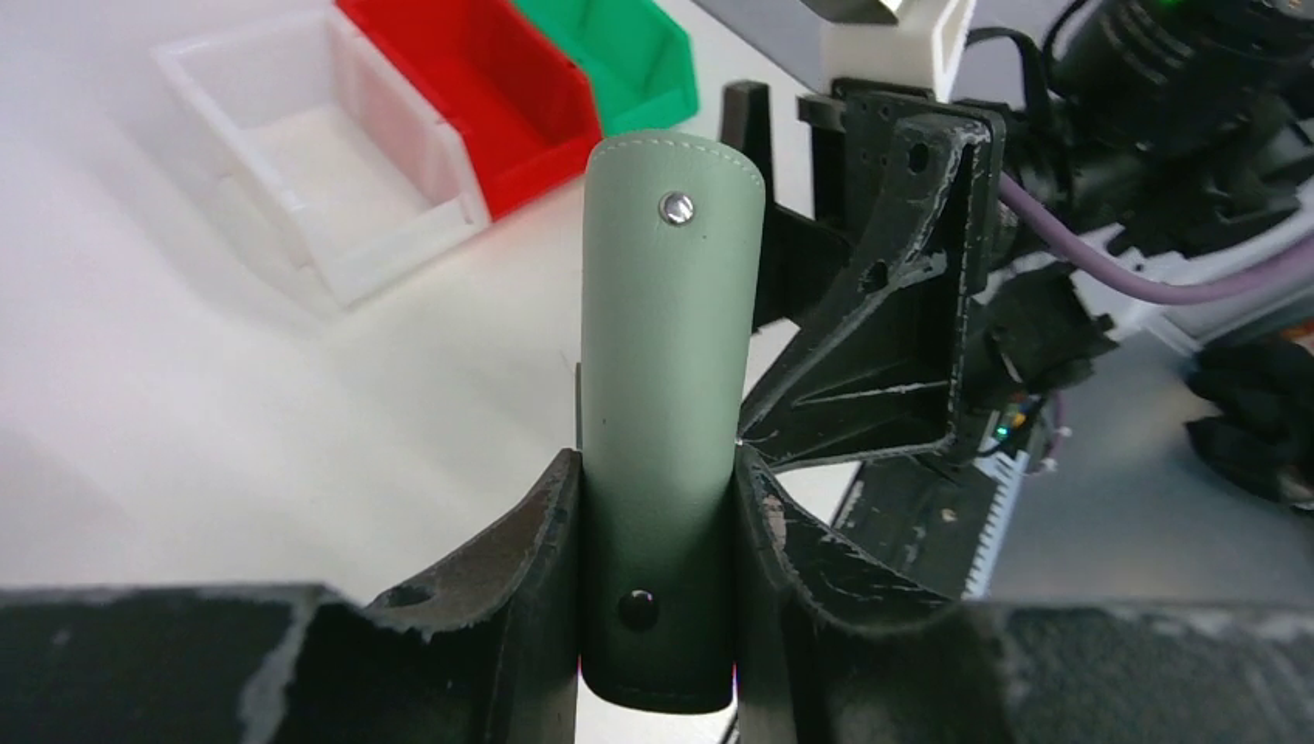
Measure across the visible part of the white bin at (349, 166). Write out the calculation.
Physical size ≈ 12.6 cm
Edges: (243, 188), (407, 82)
Size in pixels = sqrt((407 - 243)^2 + (188 - 82)^2) = 195 px
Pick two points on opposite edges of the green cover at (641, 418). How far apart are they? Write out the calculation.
Physical size ≈ 2.9 cm
Edges: (580, 415), (736, 425)
Size in pixels = sqrt((736 - 580)^2 + (425 - 415)^2) = 156 px
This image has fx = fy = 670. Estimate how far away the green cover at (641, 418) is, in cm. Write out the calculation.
Depth = focal length * physical size / size in pixels = 670 * 2.9 / 156 = 12.5 cm
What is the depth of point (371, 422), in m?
0.423
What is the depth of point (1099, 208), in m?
0.242
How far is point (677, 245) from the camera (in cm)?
12.3
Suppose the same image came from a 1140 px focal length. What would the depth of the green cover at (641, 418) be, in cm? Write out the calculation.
Depth = focal length * physical size / size in pixels = 1140 * 2.9 / 156 = 21.2 cm
